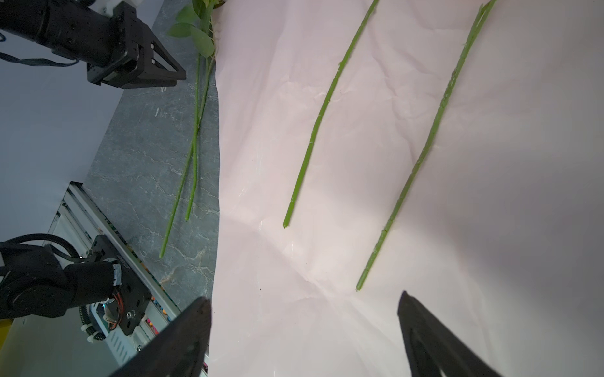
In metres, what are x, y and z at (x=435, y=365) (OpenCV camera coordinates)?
(0.042, 0.052, 0.069)

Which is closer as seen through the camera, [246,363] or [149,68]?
[246,363]

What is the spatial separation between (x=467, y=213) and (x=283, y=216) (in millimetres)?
192

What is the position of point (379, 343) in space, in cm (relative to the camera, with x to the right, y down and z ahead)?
(7.4, 13.9, 21.3)

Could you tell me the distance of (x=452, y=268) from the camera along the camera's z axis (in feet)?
0.649

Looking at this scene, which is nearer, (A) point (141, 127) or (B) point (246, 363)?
(B) point (246, 363)

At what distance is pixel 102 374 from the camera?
1.227 ft

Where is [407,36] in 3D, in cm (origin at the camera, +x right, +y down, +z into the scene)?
(12.2, -16.4, 24.9)

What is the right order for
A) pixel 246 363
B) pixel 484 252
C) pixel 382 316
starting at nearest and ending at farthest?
pixel 484 252 → pixel 382 316 → pixel 246 363

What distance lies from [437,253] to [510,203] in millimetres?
72

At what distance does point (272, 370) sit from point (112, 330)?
0.318 m

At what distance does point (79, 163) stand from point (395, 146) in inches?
27.72

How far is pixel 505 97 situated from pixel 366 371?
27.6 cm

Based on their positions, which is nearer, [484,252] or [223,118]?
[484,252]

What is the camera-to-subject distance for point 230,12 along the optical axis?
397 mm

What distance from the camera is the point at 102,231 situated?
0.451 meters

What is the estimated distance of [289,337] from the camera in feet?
0.821

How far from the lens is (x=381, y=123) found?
0.806ft

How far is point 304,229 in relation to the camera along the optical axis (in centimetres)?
26.4

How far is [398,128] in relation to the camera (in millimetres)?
237

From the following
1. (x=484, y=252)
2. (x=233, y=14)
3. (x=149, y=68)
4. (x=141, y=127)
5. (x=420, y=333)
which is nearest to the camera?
(x=420, y=333)

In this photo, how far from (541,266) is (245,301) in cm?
29.4

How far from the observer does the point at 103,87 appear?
0.492m
